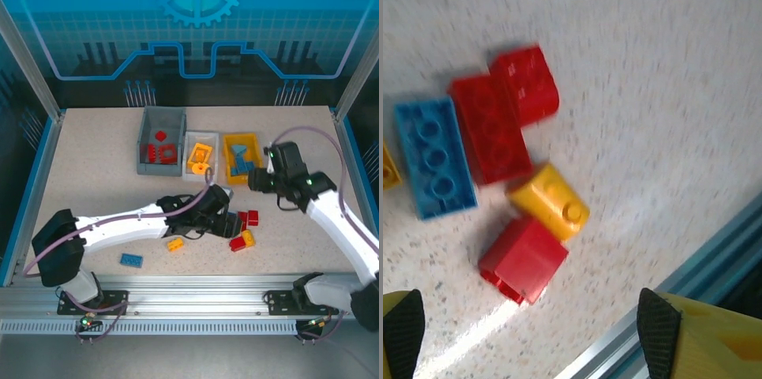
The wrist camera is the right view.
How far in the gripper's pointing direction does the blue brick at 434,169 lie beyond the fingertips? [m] 0.100 meters.
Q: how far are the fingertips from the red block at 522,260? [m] 0.099 meters.
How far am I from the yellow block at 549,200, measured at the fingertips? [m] 0.115 meters.
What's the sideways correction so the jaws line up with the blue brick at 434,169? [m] 0.053 meters left.
